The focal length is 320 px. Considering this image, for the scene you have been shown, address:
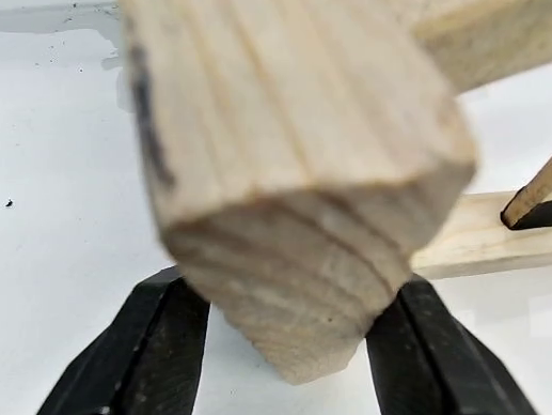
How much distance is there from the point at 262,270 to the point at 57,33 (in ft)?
1.110

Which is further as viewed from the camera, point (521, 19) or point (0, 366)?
point (0, 366)

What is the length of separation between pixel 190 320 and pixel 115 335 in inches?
0.75

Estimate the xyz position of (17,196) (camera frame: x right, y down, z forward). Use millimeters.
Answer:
(-152, -6, 198)

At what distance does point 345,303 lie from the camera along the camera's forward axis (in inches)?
2.50

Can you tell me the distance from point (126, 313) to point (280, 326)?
0.031 metres

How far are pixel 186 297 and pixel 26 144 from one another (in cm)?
21.3

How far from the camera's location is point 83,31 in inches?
11.66

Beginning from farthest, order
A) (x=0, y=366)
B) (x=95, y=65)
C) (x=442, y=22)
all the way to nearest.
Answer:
(x=95, y=65) → (x=0, y=366) → (x=442, y=22)

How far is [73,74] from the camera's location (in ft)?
0.864

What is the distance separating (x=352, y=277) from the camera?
5.7cm

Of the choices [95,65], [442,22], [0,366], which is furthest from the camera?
[95,65]

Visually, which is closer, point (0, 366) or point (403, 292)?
point (403, 292)

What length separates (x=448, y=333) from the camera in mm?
58

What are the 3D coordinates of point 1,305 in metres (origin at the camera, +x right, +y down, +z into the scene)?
(-0.136, 0.049, 0.160)

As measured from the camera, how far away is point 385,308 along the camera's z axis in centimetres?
7.0

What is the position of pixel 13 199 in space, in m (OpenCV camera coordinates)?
(-0.154, -0.004, 0.197)

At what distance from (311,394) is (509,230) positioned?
0.335ft

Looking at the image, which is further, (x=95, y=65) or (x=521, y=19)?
(x=95, y=65)

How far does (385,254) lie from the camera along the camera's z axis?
0.178ft

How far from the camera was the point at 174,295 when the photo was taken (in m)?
0.070

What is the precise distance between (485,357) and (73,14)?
15.29 inches

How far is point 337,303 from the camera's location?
6.3 cm
